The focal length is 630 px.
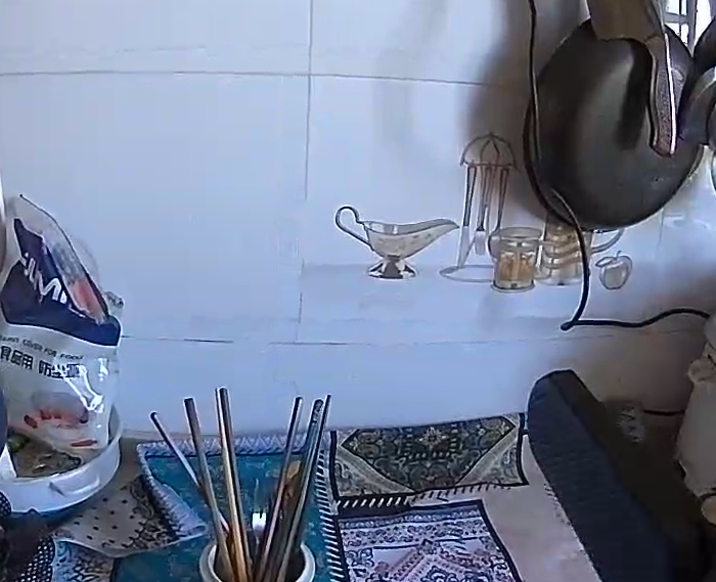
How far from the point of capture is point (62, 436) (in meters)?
0.566

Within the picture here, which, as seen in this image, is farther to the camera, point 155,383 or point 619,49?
point 155,383

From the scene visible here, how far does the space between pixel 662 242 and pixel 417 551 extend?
1.532 ft

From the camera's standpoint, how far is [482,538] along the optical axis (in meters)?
0.657

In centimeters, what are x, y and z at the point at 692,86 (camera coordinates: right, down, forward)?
(36.6, -20.1, 58.0)

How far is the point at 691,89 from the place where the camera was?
1.904 feet

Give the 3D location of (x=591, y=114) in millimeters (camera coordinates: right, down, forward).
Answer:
(236, -166, 577)

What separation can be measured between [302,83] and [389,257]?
0.208m

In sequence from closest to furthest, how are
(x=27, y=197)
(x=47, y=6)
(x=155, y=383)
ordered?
(x=47, y=6), (x=27, y=197), (x=155, y=383)

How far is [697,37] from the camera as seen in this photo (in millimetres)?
642

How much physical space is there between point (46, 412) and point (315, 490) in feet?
1.059

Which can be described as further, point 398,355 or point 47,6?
point 398,355

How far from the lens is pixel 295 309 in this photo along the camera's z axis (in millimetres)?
692

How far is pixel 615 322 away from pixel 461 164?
0.300m

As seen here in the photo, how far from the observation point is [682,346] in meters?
0.792

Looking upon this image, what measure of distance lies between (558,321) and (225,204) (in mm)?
420

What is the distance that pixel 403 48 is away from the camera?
0.606m

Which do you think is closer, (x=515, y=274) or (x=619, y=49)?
(x=619, y=49)

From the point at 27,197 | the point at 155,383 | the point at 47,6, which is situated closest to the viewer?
the point at 47,6

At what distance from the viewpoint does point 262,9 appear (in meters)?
0.573

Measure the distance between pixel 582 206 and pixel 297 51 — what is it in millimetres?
337

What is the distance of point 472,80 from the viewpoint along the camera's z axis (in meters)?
0.628

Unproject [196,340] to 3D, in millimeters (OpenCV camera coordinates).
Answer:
(-179, 57, 689)
